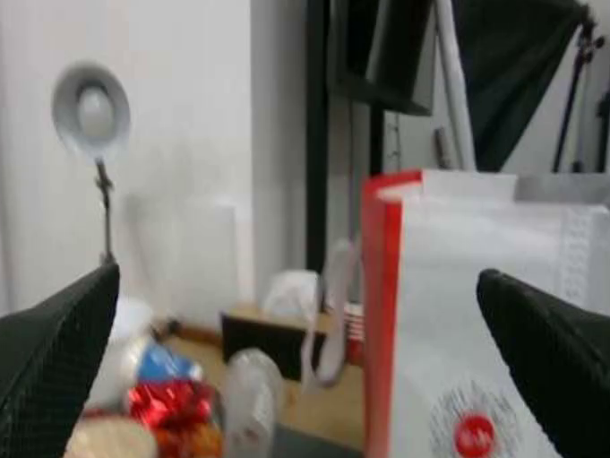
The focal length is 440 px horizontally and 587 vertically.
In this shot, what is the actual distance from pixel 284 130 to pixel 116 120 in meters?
0.372

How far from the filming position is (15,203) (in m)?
1.227

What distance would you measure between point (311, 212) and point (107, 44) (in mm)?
573

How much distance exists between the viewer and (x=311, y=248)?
96.3 centimetres

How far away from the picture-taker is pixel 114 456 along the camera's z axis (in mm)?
449

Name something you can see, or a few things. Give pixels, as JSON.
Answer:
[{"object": "round red logo", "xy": [475, 437]}]

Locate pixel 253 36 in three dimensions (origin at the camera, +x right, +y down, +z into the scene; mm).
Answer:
(-104, -280, 851)

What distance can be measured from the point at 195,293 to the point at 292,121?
0.357m

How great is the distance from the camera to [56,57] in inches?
42.84

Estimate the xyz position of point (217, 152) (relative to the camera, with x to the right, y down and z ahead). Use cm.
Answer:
(-18.6, -11.9, 90.5)

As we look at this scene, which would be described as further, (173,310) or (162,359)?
(173,310)

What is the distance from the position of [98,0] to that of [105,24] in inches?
1.82

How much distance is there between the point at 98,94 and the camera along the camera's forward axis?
2.234 ft

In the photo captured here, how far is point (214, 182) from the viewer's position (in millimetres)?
916

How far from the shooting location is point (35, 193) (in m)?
1.182

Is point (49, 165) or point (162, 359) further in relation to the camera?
point (49, 165)

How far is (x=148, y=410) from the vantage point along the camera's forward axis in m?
0.561
